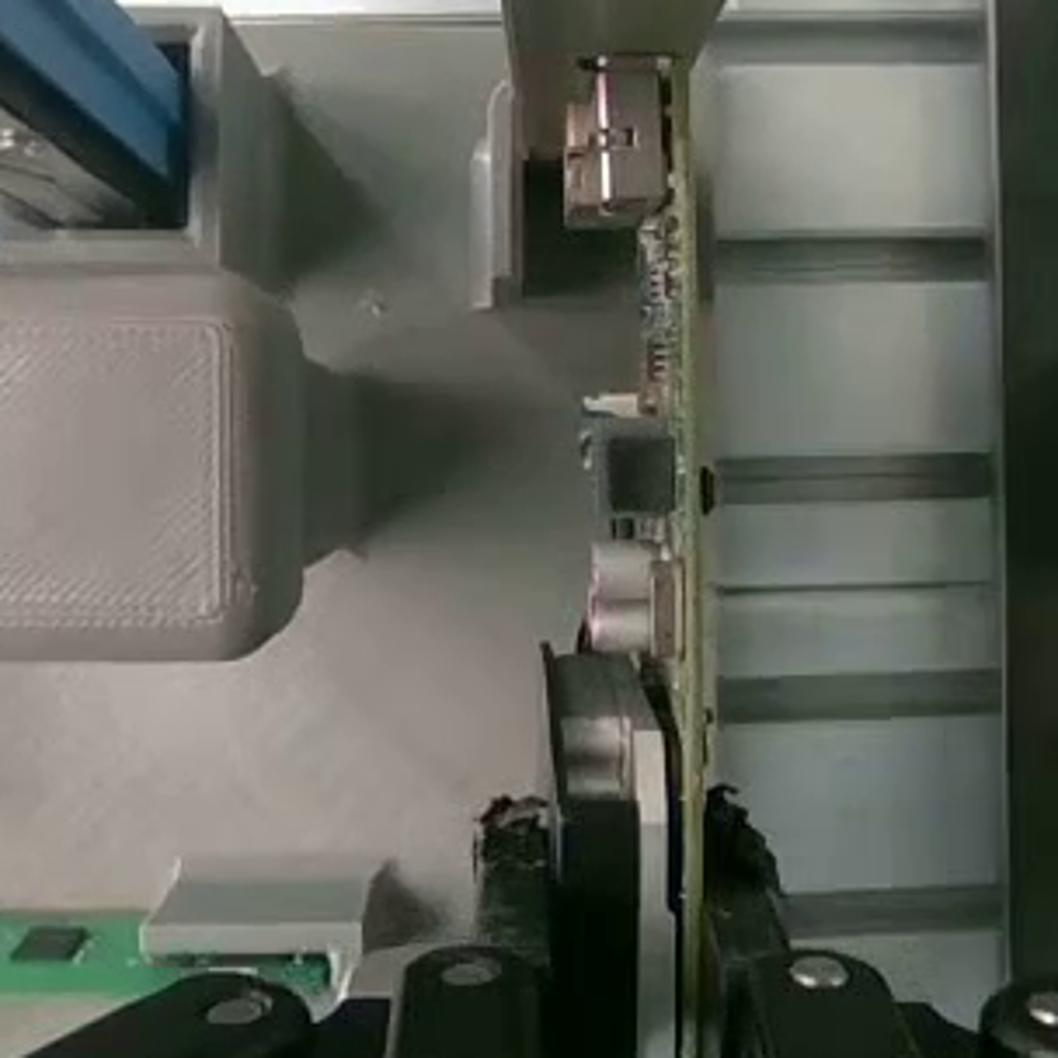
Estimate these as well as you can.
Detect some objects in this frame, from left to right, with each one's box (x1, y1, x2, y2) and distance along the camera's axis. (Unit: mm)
gray plastic block: [139, 856, 383, 988]; 225 mm
gray plastic block: [167, 10, 292, 289]; 215 mm

